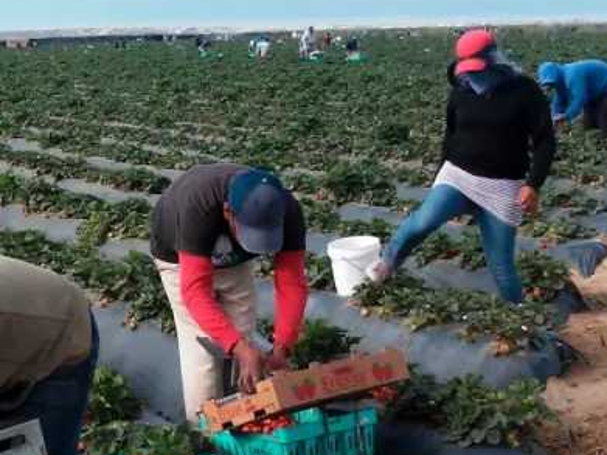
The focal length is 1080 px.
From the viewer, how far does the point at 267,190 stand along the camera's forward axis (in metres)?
4.54

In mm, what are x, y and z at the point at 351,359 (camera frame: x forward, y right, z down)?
(4789, 205, 578)

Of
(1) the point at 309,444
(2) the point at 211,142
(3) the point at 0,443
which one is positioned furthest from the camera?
(2) the point at 211,142

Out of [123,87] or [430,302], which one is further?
[123,87]

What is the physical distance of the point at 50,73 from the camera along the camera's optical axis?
3864 centimetres

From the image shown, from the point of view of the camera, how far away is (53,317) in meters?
3.47

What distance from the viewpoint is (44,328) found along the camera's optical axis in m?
3.44

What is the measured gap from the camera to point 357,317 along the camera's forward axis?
7.28m

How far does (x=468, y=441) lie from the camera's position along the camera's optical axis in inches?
207

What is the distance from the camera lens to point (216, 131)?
61.5 feet

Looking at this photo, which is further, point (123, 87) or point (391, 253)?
point (123, 87)

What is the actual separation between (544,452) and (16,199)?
799 cm

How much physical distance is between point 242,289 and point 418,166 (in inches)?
373

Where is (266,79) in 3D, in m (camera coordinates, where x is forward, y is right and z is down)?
(30.92, -1.09, -4.20)

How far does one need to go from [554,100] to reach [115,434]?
11110 millimetres

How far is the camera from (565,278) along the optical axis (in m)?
8.15

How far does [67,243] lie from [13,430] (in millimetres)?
6832

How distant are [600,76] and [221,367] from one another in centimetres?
1134

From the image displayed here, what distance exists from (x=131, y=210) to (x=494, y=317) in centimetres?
489

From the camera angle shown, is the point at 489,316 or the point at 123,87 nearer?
the point at 489,316

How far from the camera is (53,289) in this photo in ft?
11.6

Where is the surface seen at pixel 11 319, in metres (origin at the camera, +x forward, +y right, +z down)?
(3.31, -0.92, 0.29)

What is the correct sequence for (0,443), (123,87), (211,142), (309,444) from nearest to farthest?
1. (0,443)
2. (309,444)
3. (211,142)
4. (123,87)
